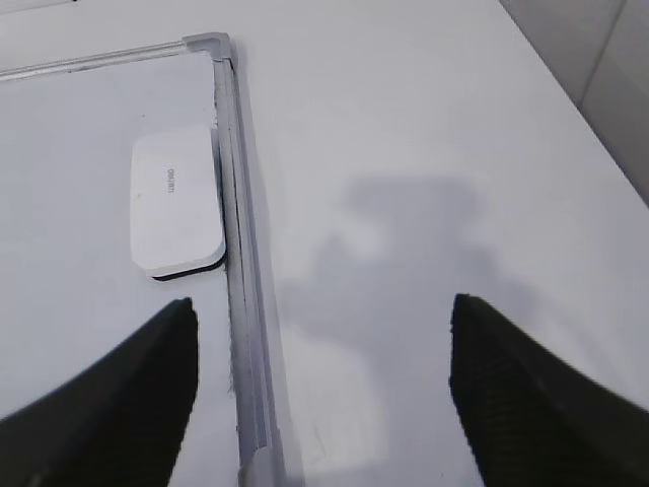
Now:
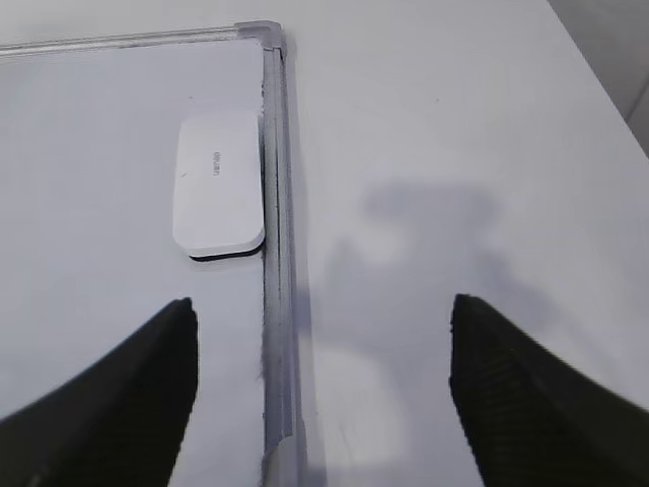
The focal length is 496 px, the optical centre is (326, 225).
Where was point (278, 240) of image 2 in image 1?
[240, 251]
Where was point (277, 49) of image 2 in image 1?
[227, 59]
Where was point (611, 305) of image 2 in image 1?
[571, 282]
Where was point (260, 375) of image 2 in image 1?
[230, 389]
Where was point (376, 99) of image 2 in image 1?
[329, 101]
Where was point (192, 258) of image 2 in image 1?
[153, 278]
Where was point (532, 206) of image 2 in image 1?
[488, 192]
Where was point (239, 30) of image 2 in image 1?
[188, 44]
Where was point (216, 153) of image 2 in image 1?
[170, 170]
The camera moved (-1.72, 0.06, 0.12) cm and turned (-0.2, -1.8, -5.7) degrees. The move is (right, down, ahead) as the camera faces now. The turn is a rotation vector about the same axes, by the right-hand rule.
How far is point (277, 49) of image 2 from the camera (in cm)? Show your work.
Match in image 1: (227, 59)
Lens distortion: small
Corrected for the turn = (227, 59) rotated by (0.2, 1.8, 5.7) degrees = (260, 50)
Parallax in x = 260 - 277 = -17 px
Pixels from centre = 260 - 326 = -66 px
Depth = (focal length × move right - pixels from centre × move ahead) / parallax = (496 × (-1.72) - (-66) × 0.12) / (-17) = (-853.12 - (-7.92)) / (-17) = -845.2 / (-17) = 49.7 cm
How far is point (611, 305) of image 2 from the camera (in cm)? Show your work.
Match in image 1: (571, 282)
Lens distortion: small
Corrected for the turn = (571, 282) rotated by (0.2, 1.8, 5.7) degrees = (584, 306)
Parallax in x = 584 - 611 = -27 px
Pixels from centre = 584 - 326 = 258 px
Depth = (focal length × move right - pixels from centre × move ahead) / parallax = (496 × (-1.72) - 258 × 0.12) / (-27) = (-853.12 - 30.96) / (-27) = -884.08 / (-27) = 32.7 cm
